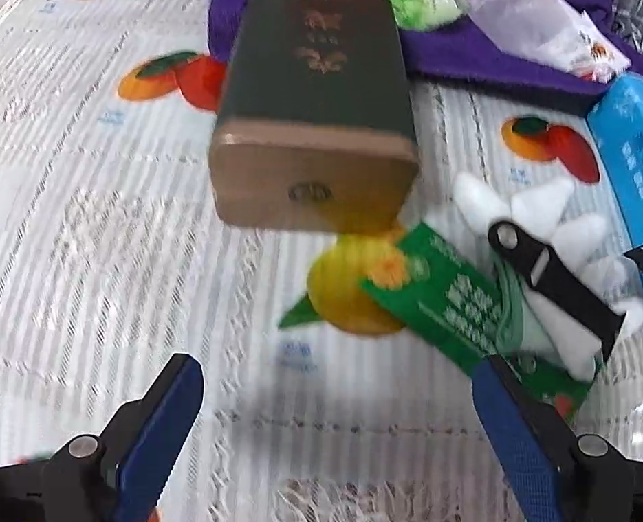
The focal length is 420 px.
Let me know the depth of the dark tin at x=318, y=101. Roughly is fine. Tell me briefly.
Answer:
15 cm.
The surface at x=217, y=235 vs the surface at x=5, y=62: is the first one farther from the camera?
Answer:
No.
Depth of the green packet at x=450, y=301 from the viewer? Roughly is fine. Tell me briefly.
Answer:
It's about 19 cm away.
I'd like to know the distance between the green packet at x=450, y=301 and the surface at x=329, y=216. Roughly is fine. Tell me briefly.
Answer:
The distance is about 7 cm.
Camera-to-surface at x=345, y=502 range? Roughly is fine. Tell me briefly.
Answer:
I'd estimate 15 cm.
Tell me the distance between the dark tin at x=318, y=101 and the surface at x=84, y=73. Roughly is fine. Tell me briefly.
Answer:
It's about 19 cm.
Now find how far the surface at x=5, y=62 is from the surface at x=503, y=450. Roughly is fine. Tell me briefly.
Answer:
I'd say 37 cm.
